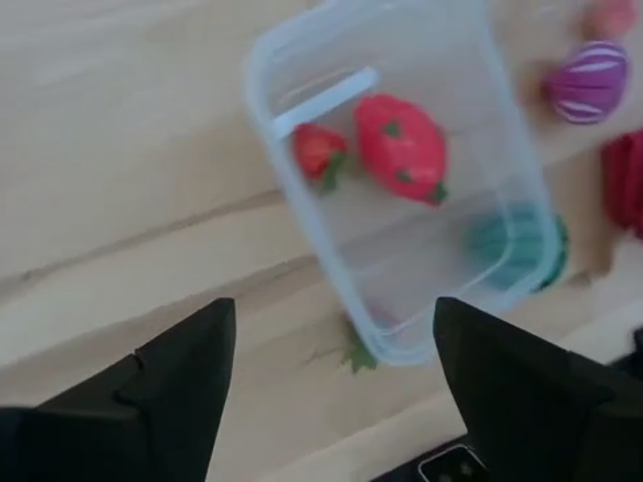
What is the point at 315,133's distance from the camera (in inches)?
10.38

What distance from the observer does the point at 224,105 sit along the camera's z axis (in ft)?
0.844

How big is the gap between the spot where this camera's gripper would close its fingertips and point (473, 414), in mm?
37

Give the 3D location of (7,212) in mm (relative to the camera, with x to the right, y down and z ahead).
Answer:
(-174, -16, 229)

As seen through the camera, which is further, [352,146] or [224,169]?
[352,146]

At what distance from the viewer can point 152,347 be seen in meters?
0.076

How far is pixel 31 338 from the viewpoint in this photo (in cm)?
24.2

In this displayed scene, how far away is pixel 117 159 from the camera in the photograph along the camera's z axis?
0.798ft

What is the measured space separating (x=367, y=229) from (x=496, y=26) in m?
0.168

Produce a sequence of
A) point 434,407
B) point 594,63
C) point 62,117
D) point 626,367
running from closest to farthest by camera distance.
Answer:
point 62,117
point 594,63
point 434,407
point 626,367

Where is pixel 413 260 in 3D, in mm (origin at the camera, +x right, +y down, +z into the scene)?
(65, 14, 312)

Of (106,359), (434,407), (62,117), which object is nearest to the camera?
(62,117)

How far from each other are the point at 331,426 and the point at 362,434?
1.04 inches

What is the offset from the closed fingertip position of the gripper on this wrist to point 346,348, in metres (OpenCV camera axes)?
(0.013, 0.056, 0.195)

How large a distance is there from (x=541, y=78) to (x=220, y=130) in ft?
0.776

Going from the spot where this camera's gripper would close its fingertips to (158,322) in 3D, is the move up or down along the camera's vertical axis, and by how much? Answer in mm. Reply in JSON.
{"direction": "down", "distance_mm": 30}

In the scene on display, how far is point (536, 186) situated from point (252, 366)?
247 mm

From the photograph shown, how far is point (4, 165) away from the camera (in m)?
0.226

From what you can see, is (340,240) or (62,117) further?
(340,240)

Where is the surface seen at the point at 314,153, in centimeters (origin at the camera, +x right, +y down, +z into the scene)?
(-0.5, -5.2, 25.7)

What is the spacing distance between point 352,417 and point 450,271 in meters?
0.128

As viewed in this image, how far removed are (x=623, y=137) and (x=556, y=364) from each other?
337 millimetres

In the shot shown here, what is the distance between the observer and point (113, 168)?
0.798 feet

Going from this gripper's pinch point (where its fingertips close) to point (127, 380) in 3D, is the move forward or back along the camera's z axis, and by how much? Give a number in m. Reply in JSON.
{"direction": "back", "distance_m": 0.047}

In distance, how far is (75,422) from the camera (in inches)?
1.65

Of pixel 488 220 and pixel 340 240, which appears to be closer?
pixel 340 240

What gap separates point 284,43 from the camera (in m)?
0.263
